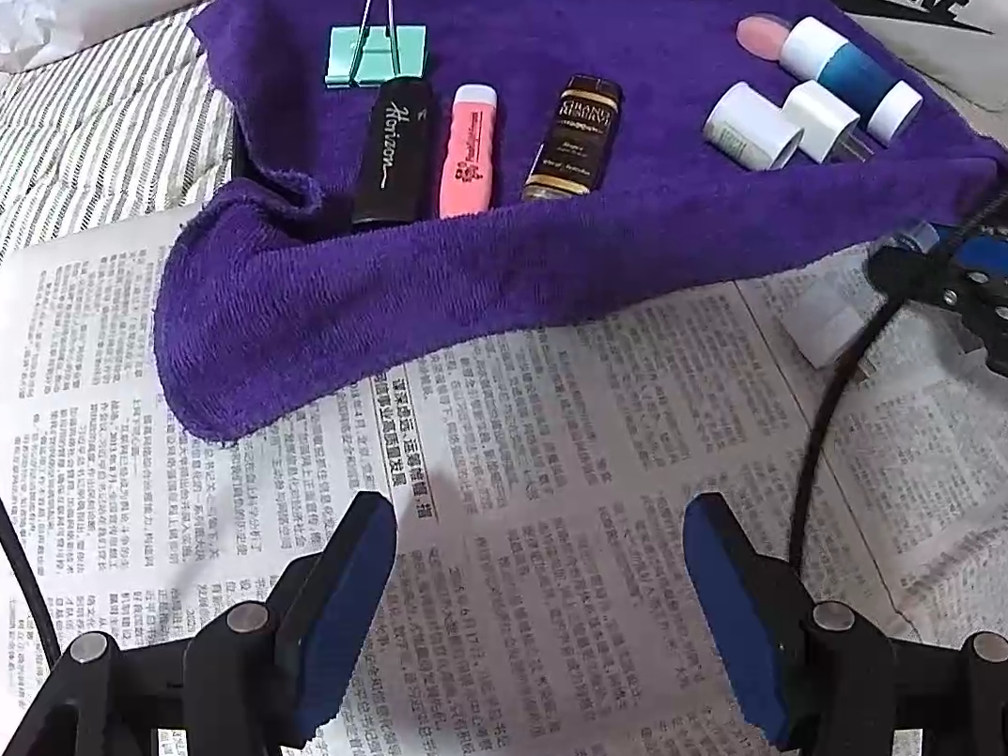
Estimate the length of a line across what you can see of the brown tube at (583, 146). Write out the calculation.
Actual size: about 2.4 cm
Edge pixels: (546, 132), (609, 157)
Size in the image = sqrt((609 - 546)^2 + (157 - 132)^2) = 68 px
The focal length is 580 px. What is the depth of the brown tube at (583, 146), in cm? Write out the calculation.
Depth = focal length * actual size / size in the image = 580 * 2.4 / 68 = 20.5 cm
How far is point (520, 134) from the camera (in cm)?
20.5
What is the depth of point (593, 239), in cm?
15.2
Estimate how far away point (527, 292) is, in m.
0.16
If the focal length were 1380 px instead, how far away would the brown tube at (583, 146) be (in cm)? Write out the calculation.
Depth = focal length * actual size / size in the image = 1380 * 2.4 / 68 = 48.7 cm
